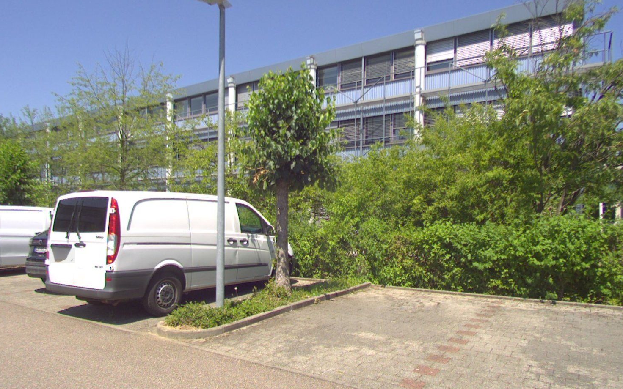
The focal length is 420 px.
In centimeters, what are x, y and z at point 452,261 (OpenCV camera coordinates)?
(284, 131, 870)

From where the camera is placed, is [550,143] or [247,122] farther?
[550,143]

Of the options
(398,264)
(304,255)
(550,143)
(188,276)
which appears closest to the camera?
(188,276)

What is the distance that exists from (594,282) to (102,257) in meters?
8.02

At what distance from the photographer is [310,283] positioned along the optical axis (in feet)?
31.6

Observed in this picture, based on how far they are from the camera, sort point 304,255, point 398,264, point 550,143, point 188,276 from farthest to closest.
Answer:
point 304,255
point 398,264
point 550,143
point 188,276

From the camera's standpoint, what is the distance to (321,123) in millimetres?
6692

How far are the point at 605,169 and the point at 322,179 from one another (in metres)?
6.37

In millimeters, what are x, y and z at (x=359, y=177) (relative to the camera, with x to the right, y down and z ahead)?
(1328, -447, 11853)

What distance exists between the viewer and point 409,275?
29.5 ft

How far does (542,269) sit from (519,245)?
0.59m

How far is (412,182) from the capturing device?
400 inches

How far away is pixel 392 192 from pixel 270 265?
400 cm

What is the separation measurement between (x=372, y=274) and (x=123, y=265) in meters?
5.54

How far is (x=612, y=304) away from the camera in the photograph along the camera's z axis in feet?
22.7

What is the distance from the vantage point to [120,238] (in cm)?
557

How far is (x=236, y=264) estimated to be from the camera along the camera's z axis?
7518mm

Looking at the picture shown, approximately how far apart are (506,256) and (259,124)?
16.2ft

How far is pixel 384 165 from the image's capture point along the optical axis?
11.8 metres

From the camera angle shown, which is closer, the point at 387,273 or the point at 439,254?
the point at 439,254

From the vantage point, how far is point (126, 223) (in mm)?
5724

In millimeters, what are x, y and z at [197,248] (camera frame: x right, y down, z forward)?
(-1864, 864, 6760)
